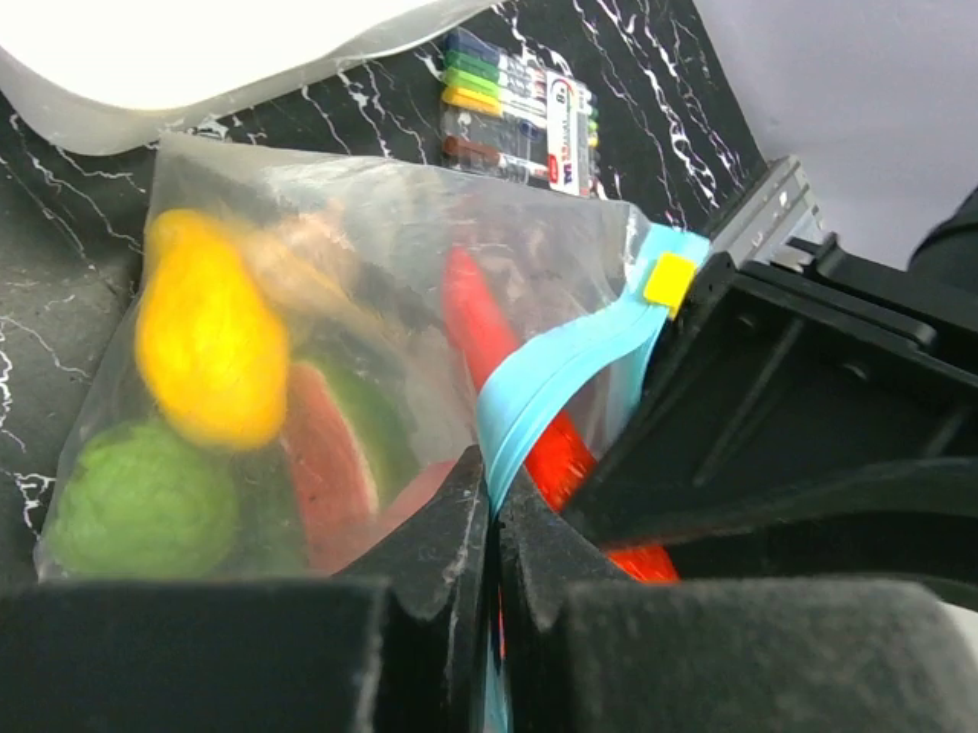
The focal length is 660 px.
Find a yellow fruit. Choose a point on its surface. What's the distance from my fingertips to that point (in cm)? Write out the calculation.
Where the fingertips would meet: pixel (492, 456), depth ≈ 14.9 cm
Yellow fruit: pixel (210, 332), depth ≈ 26.0 cm
Forward = object depth − fingertip depth = 26.0 − 14.9 = 11.1 cm
Right of the fingertips ≈ -11.3 cm
Down from the fingertips ≈ -3.5 cm
Distance = √(forward² + right² + down²) = √(11.1² + (-11.3)² + (-3.5)²) = 16.2 cm
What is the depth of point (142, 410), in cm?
29.7
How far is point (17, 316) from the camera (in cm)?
30.0
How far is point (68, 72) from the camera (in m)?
0.19
